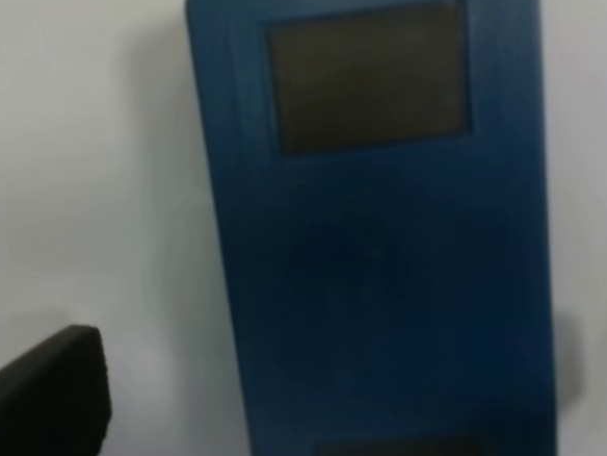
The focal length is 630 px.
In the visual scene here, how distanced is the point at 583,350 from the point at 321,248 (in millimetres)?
58

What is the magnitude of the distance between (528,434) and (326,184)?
5.3cm

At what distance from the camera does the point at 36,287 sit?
137mm

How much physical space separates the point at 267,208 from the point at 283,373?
2.8cm

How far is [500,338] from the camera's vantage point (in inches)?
4.04

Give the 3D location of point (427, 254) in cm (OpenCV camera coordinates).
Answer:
(2.0, 0.4, 10.1)

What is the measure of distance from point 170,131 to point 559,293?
0.082 meters

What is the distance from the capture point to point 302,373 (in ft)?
0.351

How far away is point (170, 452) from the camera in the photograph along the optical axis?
0.137 metres

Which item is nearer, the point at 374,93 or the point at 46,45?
the point at 374,93

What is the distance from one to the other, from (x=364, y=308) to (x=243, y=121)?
0.036m

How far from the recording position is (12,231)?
13.6 centimetres

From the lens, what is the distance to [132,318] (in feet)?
0.443

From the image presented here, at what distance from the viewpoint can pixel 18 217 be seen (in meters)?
0.136

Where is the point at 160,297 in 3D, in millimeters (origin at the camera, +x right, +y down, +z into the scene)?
(-30, 15, 133)

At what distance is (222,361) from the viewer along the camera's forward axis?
13.3 cm

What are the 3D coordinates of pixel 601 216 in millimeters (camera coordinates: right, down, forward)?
(55, -2, 118)

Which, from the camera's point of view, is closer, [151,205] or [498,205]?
[498,205]

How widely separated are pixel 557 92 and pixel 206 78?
0.064m

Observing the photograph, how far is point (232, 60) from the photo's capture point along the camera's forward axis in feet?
0.324
